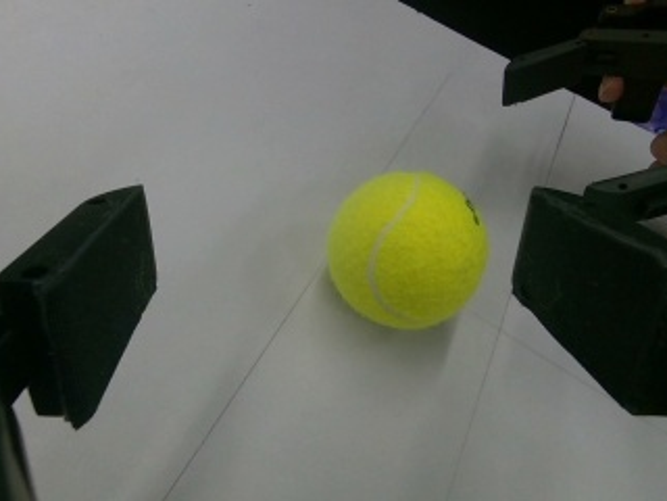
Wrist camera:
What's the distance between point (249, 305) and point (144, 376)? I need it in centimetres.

5.2

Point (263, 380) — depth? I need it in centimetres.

18.3

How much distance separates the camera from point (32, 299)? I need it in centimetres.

6.2

